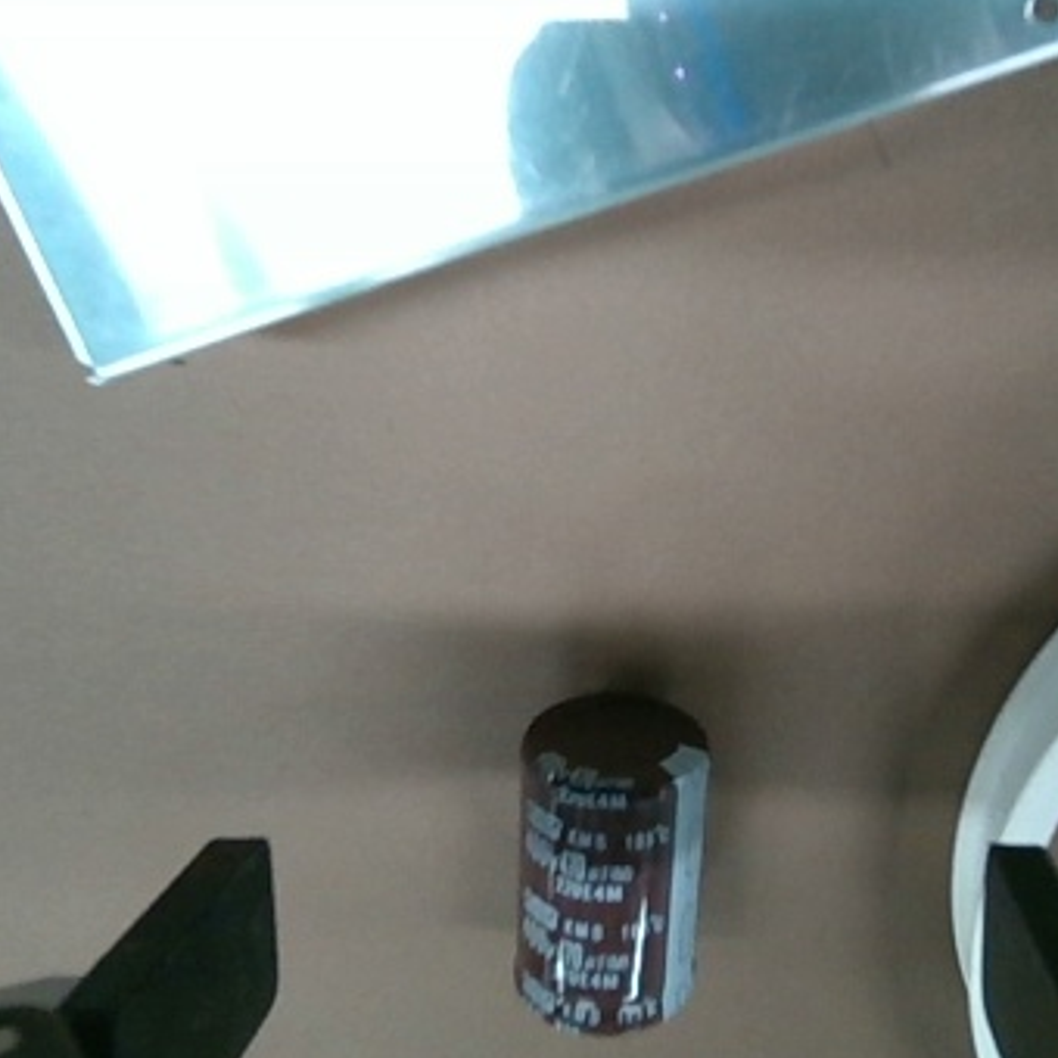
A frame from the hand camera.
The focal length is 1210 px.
The true length of the dark brown cylindrical electrolytic capacitor, not its pixel size, is 5 cm.
The real width of the dark brown cylindrical electrolytic capacitor is roughly 3 cm.
